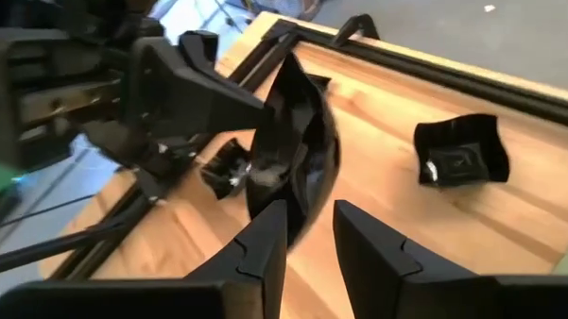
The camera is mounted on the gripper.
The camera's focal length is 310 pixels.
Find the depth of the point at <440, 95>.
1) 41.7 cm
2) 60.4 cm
1
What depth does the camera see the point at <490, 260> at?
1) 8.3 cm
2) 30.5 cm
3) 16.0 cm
2
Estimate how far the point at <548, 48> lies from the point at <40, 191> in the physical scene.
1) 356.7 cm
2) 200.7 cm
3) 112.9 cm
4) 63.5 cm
1
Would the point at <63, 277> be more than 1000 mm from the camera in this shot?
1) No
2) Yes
1
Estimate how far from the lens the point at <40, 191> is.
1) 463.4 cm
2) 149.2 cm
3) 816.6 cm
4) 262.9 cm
4
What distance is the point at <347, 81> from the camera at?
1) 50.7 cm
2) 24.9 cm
1
